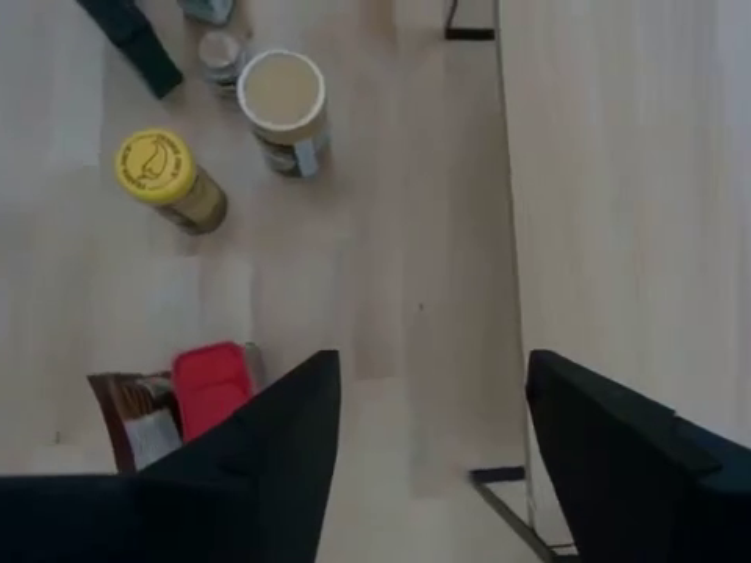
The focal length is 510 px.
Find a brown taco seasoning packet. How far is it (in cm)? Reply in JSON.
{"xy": [138, 401], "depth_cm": 32.2}
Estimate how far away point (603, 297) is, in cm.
30.3
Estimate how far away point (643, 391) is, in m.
0.298
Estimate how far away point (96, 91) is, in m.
0.440
